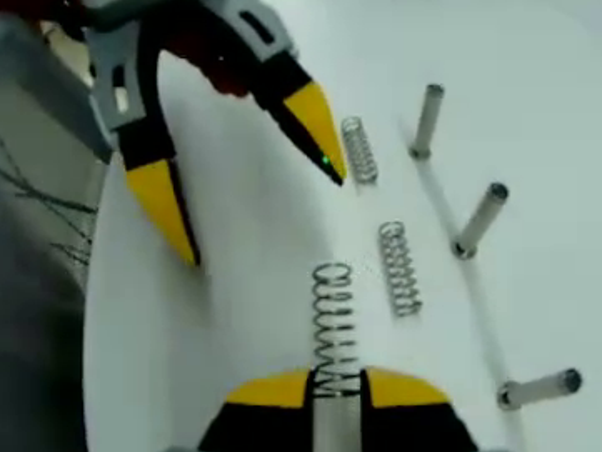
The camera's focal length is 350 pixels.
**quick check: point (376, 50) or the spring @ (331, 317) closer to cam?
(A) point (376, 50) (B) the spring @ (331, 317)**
(B)

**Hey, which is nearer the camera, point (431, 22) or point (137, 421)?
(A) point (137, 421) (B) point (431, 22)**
(A)

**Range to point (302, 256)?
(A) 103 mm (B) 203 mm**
(B)

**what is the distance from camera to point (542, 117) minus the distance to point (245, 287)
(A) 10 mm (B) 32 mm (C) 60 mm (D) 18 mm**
(C)

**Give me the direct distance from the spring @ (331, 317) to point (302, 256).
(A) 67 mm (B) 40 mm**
(B)

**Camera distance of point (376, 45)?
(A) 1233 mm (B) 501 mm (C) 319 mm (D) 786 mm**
(C)

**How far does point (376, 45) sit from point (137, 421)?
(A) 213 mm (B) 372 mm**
(B)

